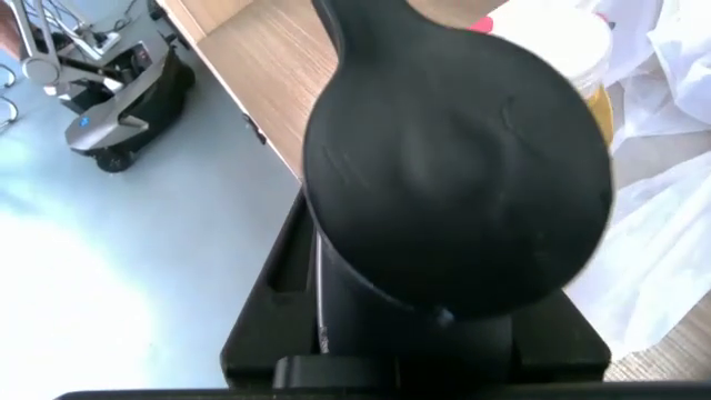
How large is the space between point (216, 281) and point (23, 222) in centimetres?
116.6

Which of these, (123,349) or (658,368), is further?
(123,349)

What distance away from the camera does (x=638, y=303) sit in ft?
0.687

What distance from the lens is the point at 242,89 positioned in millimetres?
494

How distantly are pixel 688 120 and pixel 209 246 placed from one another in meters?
1.287

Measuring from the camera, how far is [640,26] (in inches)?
9.91

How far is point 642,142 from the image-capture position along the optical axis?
285 mm

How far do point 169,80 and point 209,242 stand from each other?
0.757 m

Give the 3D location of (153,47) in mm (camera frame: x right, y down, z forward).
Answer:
(-891, -676, 1603)

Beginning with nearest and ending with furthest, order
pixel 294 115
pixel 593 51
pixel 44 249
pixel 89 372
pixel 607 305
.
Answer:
pixel 593 51, pixel 607 305, pixel 294 115, pixel 89 372, pixel 44 249

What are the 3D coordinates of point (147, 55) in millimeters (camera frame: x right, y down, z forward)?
(-909, -633, 1583)

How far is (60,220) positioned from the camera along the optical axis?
158.4 centimetres

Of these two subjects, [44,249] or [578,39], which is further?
[44,249]

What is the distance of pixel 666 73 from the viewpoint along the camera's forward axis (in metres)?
0.256

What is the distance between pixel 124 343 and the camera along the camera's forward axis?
3.888 ft

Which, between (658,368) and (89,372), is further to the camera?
(89,372)

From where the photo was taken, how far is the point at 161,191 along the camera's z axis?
1.479 meters

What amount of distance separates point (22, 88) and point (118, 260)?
6.115 feet

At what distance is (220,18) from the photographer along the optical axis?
0.570 meters

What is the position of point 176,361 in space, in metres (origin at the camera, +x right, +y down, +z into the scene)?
(-0.548, 0.501, 1.109)

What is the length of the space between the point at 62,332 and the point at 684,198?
1693 millimetres

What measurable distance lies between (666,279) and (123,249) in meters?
1.595

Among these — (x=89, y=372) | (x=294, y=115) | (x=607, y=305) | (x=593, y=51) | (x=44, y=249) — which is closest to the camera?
(x=593, y=51)
